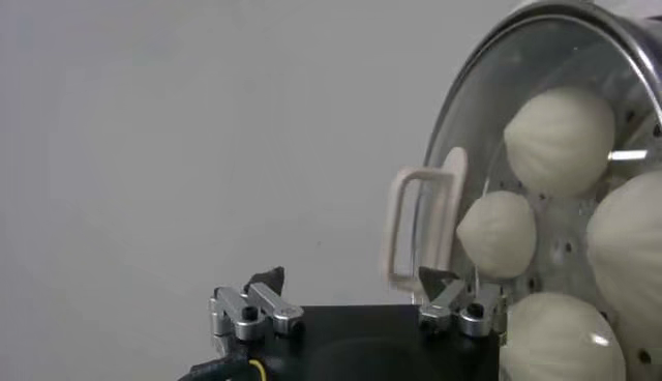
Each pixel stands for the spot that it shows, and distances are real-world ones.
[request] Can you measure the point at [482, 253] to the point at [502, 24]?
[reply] 18.5 cm
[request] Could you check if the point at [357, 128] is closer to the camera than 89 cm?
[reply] yes
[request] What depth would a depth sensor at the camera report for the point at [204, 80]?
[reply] 53.7 cm
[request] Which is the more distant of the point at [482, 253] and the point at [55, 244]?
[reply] the point at [55, 244]
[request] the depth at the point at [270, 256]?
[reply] 54.4 cm
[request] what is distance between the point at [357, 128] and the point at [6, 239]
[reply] 59.7 cm
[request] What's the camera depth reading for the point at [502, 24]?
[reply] 25.3 cm
